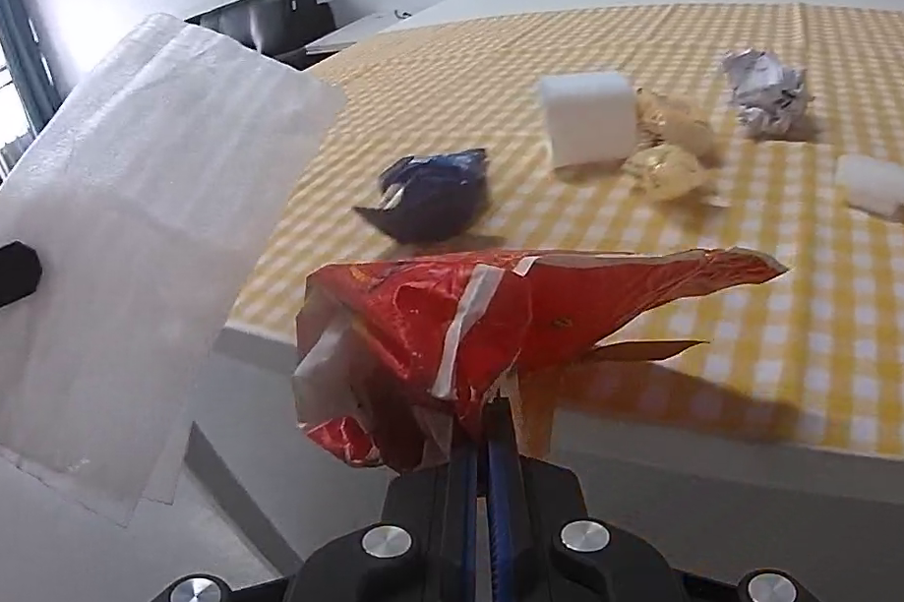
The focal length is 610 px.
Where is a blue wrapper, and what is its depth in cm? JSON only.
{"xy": [437, 197], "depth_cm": 35.2}
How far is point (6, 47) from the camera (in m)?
3.83
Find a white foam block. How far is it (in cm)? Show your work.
Position in the image: (589, 112)
Edge pixels: (544, 122), (636, 113)
Size in pixels = √((636 - 544)² + (122 - 113)²) = 92 px
Actual size ≈ 6.2 cm
Distance from the camera = focal length × actual size / size in pixels = 610 × 6.2 / 92 = 41.1 cm
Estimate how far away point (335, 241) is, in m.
0.39
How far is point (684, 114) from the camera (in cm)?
37.3
